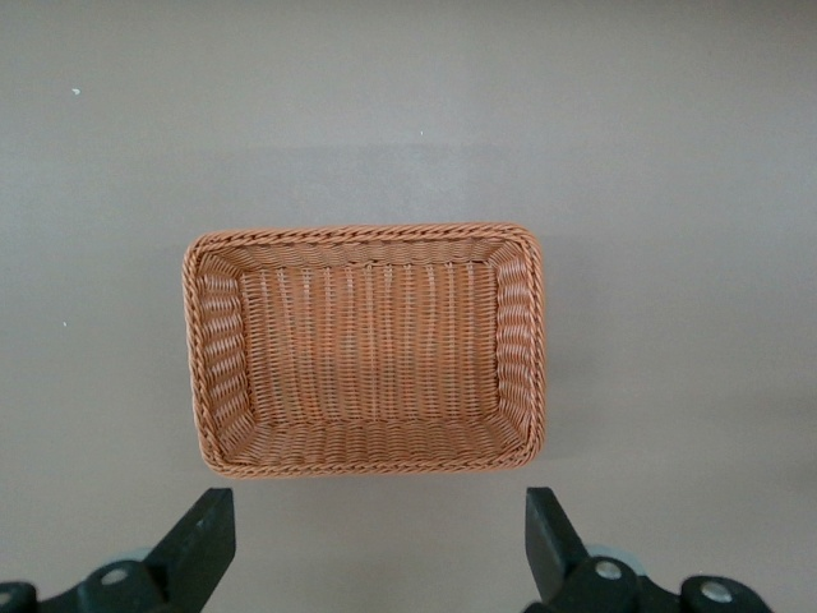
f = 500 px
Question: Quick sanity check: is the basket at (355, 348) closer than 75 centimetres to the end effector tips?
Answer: yes

